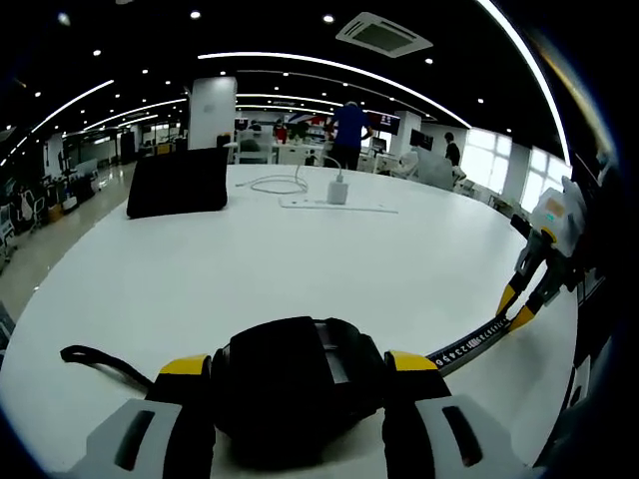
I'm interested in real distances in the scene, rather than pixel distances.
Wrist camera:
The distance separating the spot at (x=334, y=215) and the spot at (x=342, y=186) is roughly 85 mm.
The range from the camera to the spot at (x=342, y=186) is 459 mm.
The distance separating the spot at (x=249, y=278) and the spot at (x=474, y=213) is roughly 1043 mm.
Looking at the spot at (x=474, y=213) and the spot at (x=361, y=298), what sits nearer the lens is the spot at (x=361, y=298).
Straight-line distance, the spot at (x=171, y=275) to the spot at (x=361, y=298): 221 mm.
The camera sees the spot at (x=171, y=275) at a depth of 214 mm.
